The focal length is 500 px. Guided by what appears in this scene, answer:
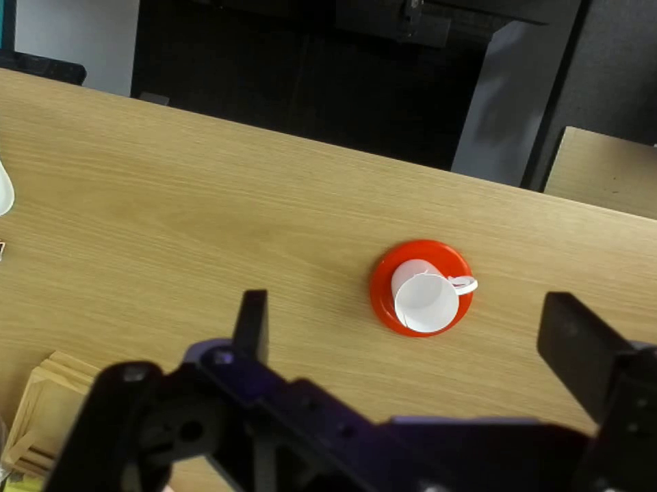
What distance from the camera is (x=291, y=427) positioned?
0.281ft

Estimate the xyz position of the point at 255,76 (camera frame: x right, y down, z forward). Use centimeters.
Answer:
(-19.0, -44.1, 130.6)

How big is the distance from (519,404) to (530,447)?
2.289 feet

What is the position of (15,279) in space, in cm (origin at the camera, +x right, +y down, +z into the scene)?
(-43.3, 4.6, 68.3)

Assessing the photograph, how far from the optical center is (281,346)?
0.704 m

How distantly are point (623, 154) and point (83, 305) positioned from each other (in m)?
0.819

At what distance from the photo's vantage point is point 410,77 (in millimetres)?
1290

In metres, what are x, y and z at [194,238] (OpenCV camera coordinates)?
(-0.180, -0.010, 0.665)

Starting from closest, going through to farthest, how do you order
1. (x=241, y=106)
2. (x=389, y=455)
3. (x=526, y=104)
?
(x=389, y=455), (x=526, y=104), (x=241, y=106)

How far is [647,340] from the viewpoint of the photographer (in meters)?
0.692

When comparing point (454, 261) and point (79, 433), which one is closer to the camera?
point (79, 433)

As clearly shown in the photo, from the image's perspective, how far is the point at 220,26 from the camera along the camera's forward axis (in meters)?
1.271

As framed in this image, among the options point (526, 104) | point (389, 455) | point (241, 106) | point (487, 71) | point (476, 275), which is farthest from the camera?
point (241, 106)

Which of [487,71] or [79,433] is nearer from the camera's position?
[79,433]

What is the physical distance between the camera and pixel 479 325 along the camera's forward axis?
69.2 cm

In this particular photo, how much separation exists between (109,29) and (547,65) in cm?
92.0

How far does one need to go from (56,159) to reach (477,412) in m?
0.671

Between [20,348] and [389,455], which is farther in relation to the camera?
[20,348]

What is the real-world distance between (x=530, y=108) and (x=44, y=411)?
90.2cm

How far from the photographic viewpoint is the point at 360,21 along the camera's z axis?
1.204 meters

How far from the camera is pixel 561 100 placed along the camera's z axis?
2.496 feet

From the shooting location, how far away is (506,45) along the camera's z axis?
110.6 centimetres

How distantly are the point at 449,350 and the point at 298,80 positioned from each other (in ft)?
2.841
